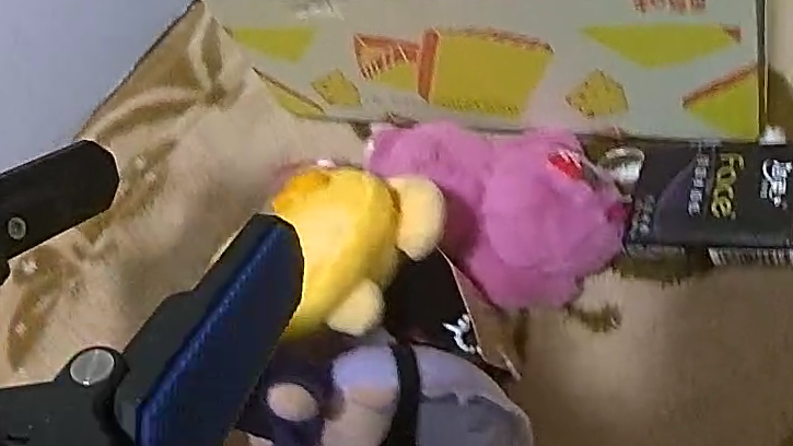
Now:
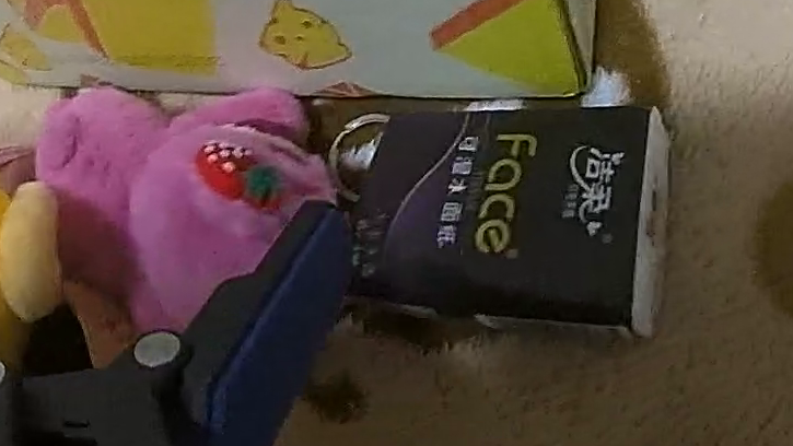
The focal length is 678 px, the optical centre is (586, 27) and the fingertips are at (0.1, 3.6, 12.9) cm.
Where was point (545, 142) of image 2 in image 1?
[747, 159]
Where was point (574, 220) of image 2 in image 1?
[766, 198]
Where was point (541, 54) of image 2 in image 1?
[741, 114]
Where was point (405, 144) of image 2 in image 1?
[660, 161]
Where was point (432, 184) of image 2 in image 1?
[682, 181]
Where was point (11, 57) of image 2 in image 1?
[318, 95]
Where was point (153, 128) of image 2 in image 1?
[487, 147]
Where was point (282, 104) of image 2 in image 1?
[569, 138]
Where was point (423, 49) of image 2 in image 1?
[675, 107]
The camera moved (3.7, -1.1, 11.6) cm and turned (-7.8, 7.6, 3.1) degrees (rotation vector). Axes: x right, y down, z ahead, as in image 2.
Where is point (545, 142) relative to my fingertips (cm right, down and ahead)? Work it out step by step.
Match in image 1: (747, 159)
Lens distortion: too large to triangulate
Estimated depth ~ 13.5 cm
Right of the camera = (x - centre x) * depth / focal length = (545 - 586) * 13.5 / 678 = -0.8 cm
Down from the camera = (y - centre y) * depth / focal length = (142 - 27) * 13.5 / 678 = 2.3 cm
From the fingertips = (right, down, depth) - fingertips = (-0.8, 2.3, 13.5) - (0.1, 3.6, 12.9) = (-0.9, -1.3, 0.6) cm
Between the fingers? maybe
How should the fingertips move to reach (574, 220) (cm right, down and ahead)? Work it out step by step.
Match in image 1: (766, 198)
Lens distortion: small
Without the rotation = (766, 198) rotated by (7.8, -7.6, -3.1) degrees = (675, 92)
Shift in y = 92 - 220 = -128 px
Pixels from centre = 92 - 27 = 65 px
Depth = (focal length * move down - pixels from centre * move ahead) / shift = (678 * (-1.1) - 65 * 11.6) / (-128) = (-745.8 - 754) / (-128) = -1499.8 / (-128) = 11.7 cm
Right of the camera = (x - centre x) * depth / focal length = (574 - 586) * 11.7 / 678 = -0.2 cm
Down from the camera = (y - centre y) * depth / focal length = (220 - 27) * 11.7 / 678 = 3.3 cm
From the fingertips = (right, down, depth) - fingertips = (-0.2, 3.3, 11.7) - (0.1, 3.6, 12.9) = (-0.3, -0.3, -1.2) cm
Between the fingers? yes
